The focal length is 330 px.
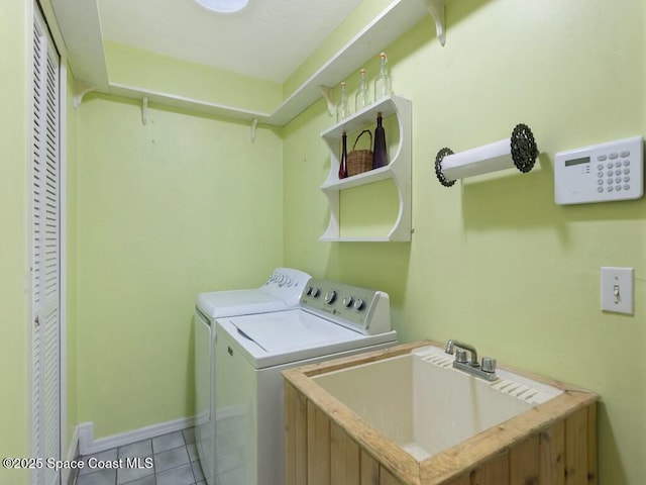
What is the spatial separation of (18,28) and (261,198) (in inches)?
68.2

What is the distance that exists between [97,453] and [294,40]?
286 centimetres

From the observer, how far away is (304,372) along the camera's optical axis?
42.6 inches

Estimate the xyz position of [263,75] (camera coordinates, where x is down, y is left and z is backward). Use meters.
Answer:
(-1.27, 0.45, -2.51)

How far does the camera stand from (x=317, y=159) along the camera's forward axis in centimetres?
225

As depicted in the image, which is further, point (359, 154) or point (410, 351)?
point (359, 154)

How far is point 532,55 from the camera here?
3.47 feet

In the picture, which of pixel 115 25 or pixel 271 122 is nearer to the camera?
pixel 115 25

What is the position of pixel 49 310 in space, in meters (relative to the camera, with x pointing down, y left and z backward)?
(0.31, 1.22, -1.48)

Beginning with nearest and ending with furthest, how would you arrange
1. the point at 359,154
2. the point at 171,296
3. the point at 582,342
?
the point at 582,342 → the point at 359,154 → the point at 171,296

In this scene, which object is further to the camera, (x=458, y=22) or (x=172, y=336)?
(x=172, y=336)

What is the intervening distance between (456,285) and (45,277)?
1.72 meters

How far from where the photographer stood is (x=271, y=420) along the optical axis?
1.14 meters

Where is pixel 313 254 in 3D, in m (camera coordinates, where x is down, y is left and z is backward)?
(0.08, 0.07, -2.29)

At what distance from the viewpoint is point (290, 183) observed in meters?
2.62

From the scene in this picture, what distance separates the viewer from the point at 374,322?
1.41m

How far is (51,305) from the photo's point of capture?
4.99 ft

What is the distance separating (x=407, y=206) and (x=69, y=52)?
1.82 metres

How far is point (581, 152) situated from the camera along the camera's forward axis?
0.91 m

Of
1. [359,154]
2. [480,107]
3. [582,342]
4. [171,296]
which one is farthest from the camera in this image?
[171,296]

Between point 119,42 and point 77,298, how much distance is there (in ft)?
5.32

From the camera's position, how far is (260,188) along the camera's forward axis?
2625 mm

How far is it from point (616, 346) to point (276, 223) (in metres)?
2.20
